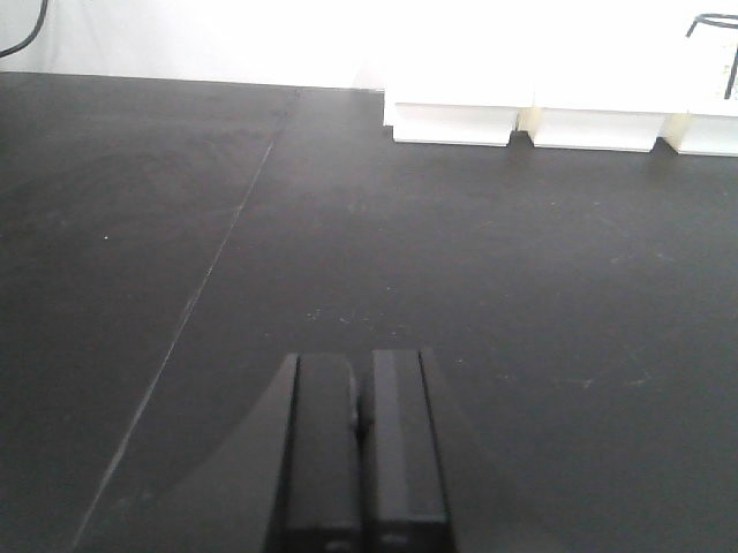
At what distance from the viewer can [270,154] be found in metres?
0.603

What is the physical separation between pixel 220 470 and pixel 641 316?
0.371 m

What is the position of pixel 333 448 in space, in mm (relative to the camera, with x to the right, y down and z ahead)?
(-3, 30, 86)

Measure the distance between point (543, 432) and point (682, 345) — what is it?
0.129m

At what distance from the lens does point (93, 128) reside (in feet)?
2.132

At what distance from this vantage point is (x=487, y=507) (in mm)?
70

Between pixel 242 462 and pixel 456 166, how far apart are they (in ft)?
1.758

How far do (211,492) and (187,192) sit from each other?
1.564ft

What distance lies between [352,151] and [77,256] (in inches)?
11.79

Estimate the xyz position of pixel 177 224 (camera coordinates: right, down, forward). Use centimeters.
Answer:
(-14.9, -2.3, 47.2)

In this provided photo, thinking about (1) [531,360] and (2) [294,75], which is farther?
(2) [294,75]

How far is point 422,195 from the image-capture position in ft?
1.741

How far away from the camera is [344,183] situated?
546mm

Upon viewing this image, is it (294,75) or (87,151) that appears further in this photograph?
(294,75)

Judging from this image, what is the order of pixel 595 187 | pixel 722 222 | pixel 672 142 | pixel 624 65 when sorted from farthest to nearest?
pixel 624 65 → pixel 672 142 → pixel 595 187 → pixel 722 222

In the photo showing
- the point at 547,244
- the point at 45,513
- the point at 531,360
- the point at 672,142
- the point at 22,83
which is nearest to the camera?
the point at 45,513

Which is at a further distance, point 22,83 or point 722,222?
point 22,83

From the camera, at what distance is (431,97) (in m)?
0.595

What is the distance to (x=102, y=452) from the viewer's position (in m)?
0.280

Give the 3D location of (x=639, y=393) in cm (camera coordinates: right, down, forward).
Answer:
(16.0, 8.0, 32.3)

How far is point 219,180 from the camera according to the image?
54.7 cm

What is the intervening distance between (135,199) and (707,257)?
1.569ft

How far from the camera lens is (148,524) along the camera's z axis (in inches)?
2.55
